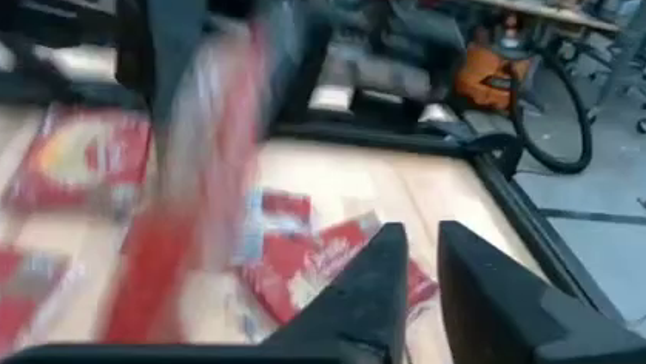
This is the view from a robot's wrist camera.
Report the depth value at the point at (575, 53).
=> 3760 mm.
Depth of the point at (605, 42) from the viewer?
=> 3531 mm.
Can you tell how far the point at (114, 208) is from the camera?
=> 449 mm.
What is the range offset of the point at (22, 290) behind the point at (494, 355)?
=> 287 mm.
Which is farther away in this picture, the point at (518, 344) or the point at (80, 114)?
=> The point at (80, 114).
